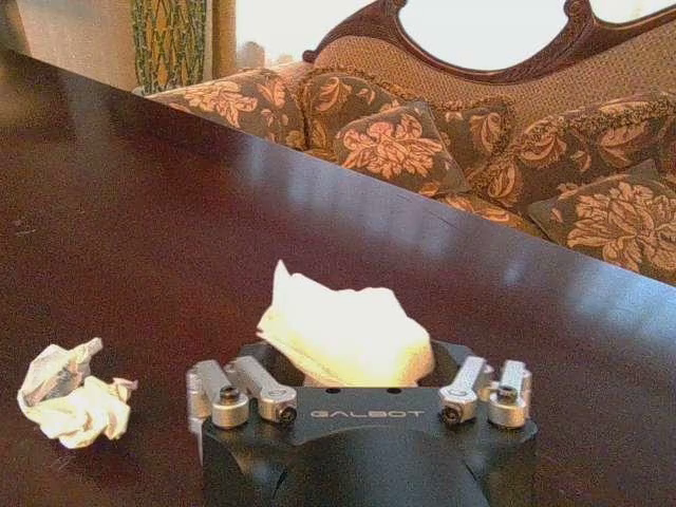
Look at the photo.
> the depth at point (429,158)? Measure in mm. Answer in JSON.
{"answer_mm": 1152}
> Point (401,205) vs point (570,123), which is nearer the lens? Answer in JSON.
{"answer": "point (401,205)"}
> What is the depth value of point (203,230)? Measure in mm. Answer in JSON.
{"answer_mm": 294}
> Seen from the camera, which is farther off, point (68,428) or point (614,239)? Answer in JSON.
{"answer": "point (614,239)"}
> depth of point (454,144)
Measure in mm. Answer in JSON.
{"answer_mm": 1254}
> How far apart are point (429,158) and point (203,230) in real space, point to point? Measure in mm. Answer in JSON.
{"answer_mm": 963}
